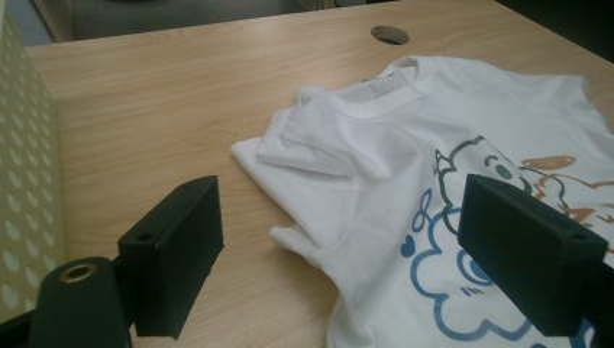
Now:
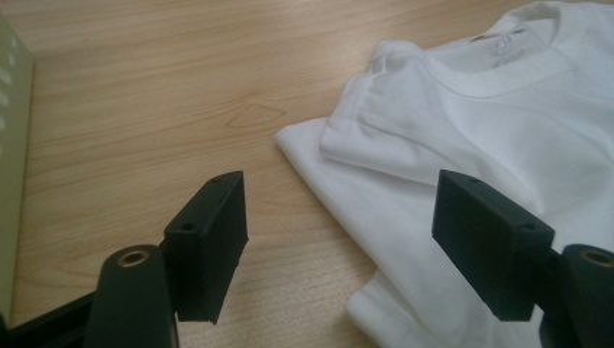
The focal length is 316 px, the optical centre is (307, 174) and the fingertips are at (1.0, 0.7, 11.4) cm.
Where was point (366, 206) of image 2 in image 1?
[289, 188]
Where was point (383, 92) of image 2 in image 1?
[294, 118]
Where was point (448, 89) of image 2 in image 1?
[343, 114]
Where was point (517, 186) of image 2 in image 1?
[375, 168]
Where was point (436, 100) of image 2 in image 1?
[330, 122]
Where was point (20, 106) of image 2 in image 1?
[53, 136]
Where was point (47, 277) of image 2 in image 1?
[84, 239]
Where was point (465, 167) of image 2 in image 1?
[344, 160]
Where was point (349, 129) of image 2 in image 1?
[274, 143]
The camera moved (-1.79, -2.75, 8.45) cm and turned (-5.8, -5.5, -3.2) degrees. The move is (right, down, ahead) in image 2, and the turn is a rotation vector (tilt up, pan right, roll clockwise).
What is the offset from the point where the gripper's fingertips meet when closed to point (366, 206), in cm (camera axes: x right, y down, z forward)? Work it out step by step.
In image 1: (289, 188)
Lens distortion: small
Corrected for the turn = (289, 188) rotated by (5.8, 5.5, 3.2) degrees = (320, 156)
Shift in y = 156 - 206 = -50 px
Pixels from centre = 156 - 174 = -18 px
Depth = (focal length * move down - pixels from centre * move ahead) / shift = (316 * (-2.75) - (-18) * 8.45) / (-50) = (-869 - (-152.1)) / (-50) = -716.9 / (-50) = 14.3 cm
Right of the camera = (x - centre x) * depth / focal length = (366 - 307) * 14.3 / 316 = 2.7 cm
Down from the camera = (y - centre y) * depth / focal length = (206 - 174) * 14.3 / 316 = 1.4 cm
From the fingertips = (right, down, depth) - fingertips = (2.7, 1.4, 14.3) - (1.0, 0.7, 11.4) = (1.7, 0.7, 2.9) cm
Would closing now pinch that exact spot? no
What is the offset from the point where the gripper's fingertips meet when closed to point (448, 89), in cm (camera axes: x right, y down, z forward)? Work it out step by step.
In image 1: (343, 114)
Lens distortion: small
Corrected for the turn = (343, 114) rotated by (5.8, 5.5, 3.2) degrees = (380, 82)
Shift in x = 380 - 448 = -68 px
Pixels from centre = 380 - 307 = 73 px
Depth = (focal length * move right - pixels from centre * move ahead) / shift = (316 * (-1.79) - 73 * 8.45) / (-68) = (-565.64 - 616.85) / (-68) = -1182.49 / (-68) = 17.4 cm
Right of the camera = (x - centre x) * depth / focal length = (448 - 307) * 17.4 / 316 = 7.8 cm
Down from the camera = (y - centre y) * depth / focal length = (89 - 174) * 17.4 / 316 = -4.7 cm
From the fingertips = (right, down, depth) - fingertips = (7.8, -4.7, 17.4) - (1.0, 0.7, 11.4) = (6.8, -5.4, 6.0) cm
Would closing now pinch that exact spot? no
